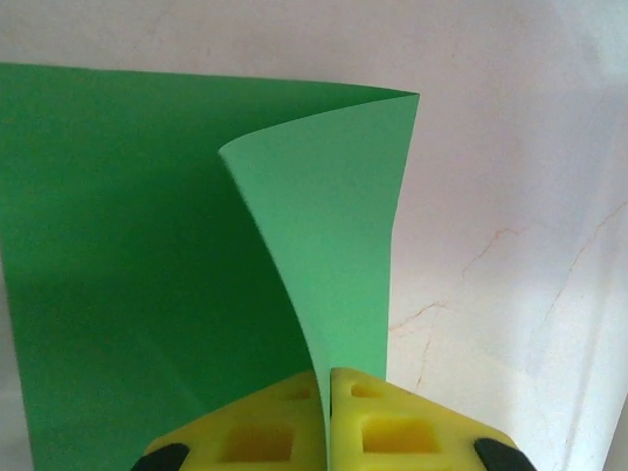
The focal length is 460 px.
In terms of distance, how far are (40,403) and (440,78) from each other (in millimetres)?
148

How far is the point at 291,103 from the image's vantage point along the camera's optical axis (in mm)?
119

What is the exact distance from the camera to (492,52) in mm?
174

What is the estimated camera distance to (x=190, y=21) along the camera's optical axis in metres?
0.098

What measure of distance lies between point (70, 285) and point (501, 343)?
0.717 feet

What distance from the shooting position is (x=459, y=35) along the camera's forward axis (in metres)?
0.157

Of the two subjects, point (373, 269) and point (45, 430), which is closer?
point (45, 430)

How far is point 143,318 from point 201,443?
0.161 ft

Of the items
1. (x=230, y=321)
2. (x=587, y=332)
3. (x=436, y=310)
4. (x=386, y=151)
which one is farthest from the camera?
(x=587, y=332)

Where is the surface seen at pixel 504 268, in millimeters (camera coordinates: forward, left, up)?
(226, -94, -16)

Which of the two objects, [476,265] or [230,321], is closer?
[230,321]

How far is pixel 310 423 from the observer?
0.070m

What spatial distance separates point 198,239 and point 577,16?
0.692 ft

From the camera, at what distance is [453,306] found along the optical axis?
203 millimetres

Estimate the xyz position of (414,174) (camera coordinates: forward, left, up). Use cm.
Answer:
(16.1, -3.5, 2.2)

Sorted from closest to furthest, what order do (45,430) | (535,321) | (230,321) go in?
(45,430) < (230,321) < (535,321)

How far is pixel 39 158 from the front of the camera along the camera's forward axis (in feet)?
0.282

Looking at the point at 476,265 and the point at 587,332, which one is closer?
the point at 476,265

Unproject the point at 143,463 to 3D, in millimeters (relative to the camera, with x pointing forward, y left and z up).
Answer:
(62, 23, -30)

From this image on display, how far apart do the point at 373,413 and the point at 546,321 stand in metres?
0.252

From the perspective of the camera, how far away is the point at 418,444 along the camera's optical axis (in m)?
0.072

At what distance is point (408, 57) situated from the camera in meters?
0.144
